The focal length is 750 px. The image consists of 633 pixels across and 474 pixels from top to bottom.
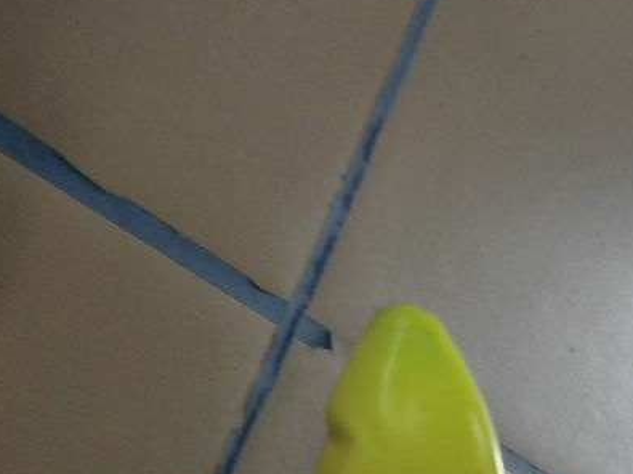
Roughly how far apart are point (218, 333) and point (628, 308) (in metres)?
0.313

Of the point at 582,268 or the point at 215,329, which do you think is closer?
the point at 215,329

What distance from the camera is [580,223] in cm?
44.2

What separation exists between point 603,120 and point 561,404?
0.565 ft

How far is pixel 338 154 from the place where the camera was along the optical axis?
0.317m

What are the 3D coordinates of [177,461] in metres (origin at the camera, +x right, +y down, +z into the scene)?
(-0.052, 0.083, 0.279)

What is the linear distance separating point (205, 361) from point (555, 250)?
23.2cm

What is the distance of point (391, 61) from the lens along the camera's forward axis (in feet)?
1.091

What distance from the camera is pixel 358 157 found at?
325mm

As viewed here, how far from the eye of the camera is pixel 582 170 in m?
0.439

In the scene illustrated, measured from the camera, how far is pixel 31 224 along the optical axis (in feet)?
0.782

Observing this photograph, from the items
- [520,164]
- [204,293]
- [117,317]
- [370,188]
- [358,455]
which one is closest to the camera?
[358,455]

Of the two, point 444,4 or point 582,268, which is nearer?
point 444,4

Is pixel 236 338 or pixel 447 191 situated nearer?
pixel 236 338

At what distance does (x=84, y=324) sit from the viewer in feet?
0.828

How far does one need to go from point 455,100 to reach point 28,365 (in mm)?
228

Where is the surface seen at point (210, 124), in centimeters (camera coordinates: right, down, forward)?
(-3.9, -4.2, 27.7)

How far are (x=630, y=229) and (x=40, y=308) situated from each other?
378 mm

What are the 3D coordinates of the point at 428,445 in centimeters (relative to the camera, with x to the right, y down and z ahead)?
(2.0, 3.7, 13.2)

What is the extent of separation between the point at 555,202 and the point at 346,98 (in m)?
0.167

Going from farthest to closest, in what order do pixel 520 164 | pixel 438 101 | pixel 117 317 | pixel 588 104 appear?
pixel 588 104
pixel 520 164
pixel 438 101
pixel 117 317

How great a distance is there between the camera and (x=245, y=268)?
0.292m

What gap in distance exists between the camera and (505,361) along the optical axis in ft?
1.327
